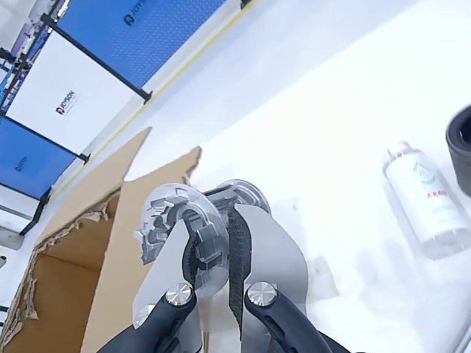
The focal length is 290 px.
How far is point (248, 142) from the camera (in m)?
0.51
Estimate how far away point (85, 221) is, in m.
0.42
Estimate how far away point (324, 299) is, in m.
0.30
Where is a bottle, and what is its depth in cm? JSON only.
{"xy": [430, 203], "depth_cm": 23.0}
